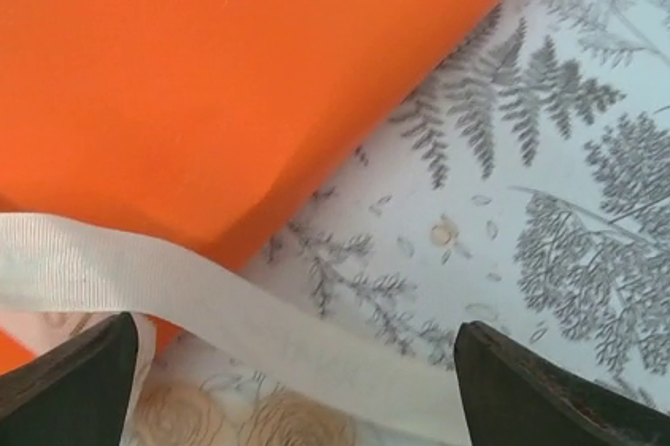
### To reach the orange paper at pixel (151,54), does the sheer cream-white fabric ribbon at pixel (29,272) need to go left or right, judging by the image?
right

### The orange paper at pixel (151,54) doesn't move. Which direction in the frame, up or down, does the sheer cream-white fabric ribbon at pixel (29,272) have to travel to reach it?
up

